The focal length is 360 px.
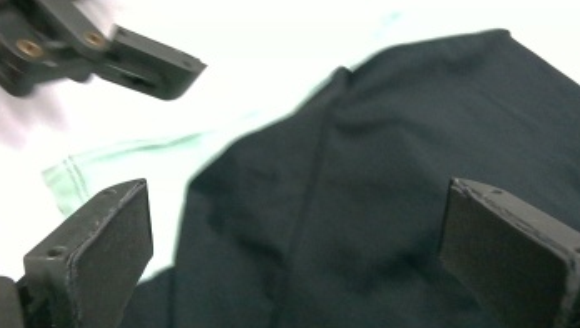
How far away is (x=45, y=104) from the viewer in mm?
188

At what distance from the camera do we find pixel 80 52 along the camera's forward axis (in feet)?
0.403

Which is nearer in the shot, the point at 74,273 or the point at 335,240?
the point at 74,273

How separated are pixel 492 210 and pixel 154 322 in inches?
4.88

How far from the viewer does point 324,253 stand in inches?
6.39

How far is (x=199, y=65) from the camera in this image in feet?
0.499

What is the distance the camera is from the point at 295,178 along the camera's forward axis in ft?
0.588

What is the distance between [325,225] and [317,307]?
3.6cm

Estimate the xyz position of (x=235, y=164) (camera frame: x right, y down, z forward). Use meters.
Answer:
(-0.027, 0.000, 0.179)

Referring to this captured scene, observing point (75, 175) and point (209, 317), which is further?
point (75, 175)

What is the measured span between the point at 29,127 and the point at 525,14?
13.69 inches

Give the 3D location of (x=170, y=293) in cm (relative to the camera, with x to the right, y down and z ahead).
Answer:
(-4.9, 5.3, 14.3)

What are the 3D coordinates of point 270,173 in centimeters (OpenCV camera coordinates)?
(-1.0, 0.5, 17.9)

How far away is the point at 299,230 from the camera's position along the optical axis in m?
0.166

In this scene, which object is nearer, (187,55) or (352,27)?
(187,55)

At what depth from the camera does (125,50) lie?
13.4 centimetres

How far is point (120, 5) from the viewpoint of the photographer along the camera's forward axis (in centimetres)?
23.8

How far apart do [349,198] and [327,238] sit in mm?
22

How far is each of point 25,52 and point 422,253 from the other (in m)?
0.170

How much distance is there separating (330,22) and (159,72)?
0.150 m

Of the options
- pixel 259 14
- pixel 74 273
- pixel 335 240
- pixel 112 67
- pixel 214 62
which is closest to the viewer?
pixel 74 273

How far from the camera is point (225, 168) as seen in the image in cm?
17.7

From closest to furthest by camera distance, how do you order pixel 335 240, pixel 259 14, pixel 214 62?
1. pixel 335 240
2. pixel 214 62
3. pixel 259 14
